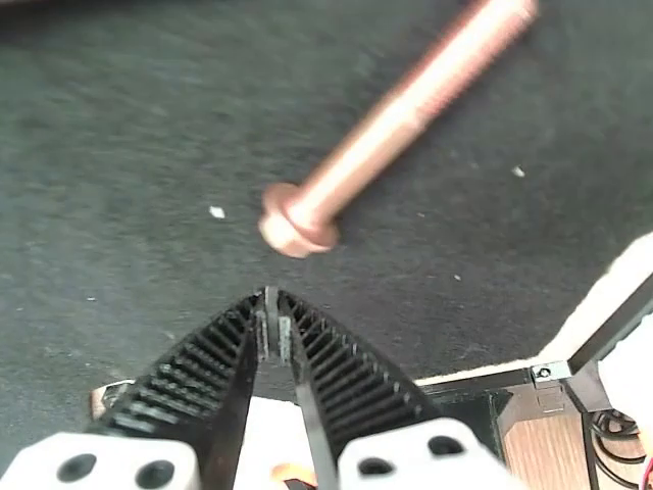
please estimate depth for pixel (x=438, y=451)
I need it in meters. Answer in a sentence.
The distance from the camera to pixel (x=438, y=451) is 0.079 m.
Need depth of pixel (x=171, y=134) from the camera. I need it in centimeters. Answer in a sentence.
Measured from the camera, pixel (x=171, y=134) is 12.3 cm away.
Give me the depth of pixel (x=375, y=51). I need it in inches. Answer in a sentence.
The camera sees pixel (x=375, y=51) at a depth of 4.0 in.
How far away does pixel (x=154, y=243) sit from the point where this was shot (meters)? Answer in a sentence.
The camera is separated from pixel (x=154, y=243) by 0.150 m.
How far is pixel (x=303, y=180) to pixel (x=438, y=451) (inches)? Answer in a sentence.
distance from pixel (x=303, y=180) to pixel (x=438, y=451) is roughly 2.9 in
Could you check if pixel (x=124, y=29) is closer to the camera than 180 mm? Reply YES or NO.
YES
